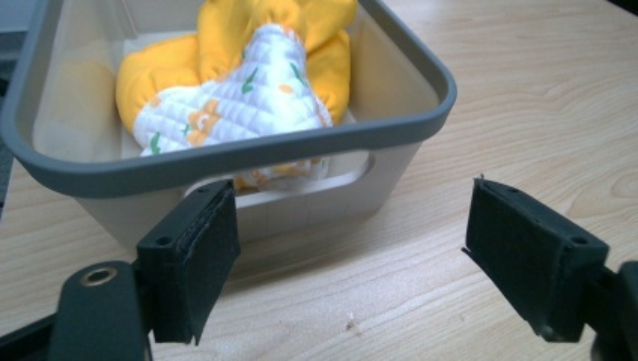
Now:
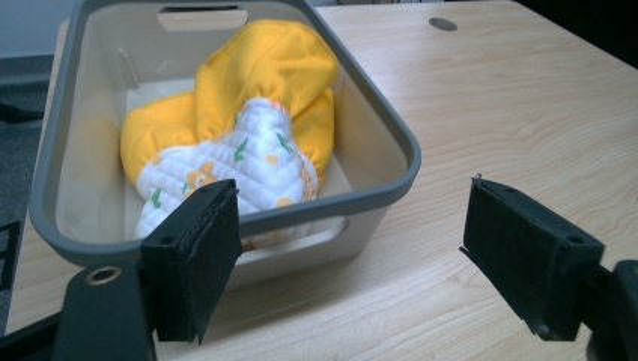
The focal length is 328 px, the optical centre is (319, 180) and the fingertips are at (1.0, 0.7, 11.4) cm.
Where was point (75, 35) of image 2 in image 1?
out of view
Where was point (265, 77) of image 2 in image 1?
[277, 2]
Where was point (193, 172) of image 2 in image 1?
[195, 112]
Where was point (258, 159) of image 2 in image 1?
[270, 88]
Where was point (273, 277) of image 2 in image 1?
[283, 231]
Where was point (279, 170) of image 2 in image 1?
[293, 101]
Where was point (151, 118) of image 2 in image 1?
[149, 61]
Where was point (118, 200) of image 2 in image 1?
[113, 148]
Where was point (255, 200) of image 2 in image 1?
[266, 131]
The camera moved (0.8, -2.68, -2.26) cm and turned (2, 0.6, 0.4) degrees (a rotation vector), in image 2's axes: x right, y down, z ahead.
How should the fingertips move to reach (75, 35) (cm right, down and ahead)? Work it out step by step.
Match in image 1: out of view, so can't triangulate
Estimated depth ≈ 23.0 cm
Right of the camera ≈ -17.3 cm
Down from the camera ≈ -10.3 cm
Offset = (right, down, depth) - fingertips = (-17.3, -10.3, 23.0) - (1.0, 0.7, 11.4) = (-18.3, -11.0, 11.6) cm
Between the fingers? no
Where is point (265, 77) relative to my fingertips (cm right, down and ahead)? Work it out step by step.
Match in image 1: (277, 2)
Lens distortion: small
Without the rotation = (277, 2) rotated by (-2, -0.6, -0.4) degrees = (273, 17)
Disparity in y = 17 - 77 = -60 px
Pixels from centre = 17 - 180 = -163 px
Depth = (focal length * move down - pixels from centre * move ahead) / disparity = (328 * (-2.68) - (-163) * (-2.26)) / (-60) = (-879.04 - 368.38) / (-60) = -1247.42 / (-60) = 20.8 cm
Right of the camera = (x - centre x) * depth / focal length = (265 - 319) * 20.8 / 328 = -3.4 cm
Down from the camera = (y - centre y) * depth / focal length = (77 - 180) * 20.8 / 328 = -6.5 cm
Offset = (right, down, depth) - fingertips = (-3.4, -6.5, 20.8) - (1.0, 0.7, 11.4) = (-4.4, -7.2, 9.4) cm
Between the fingers? no
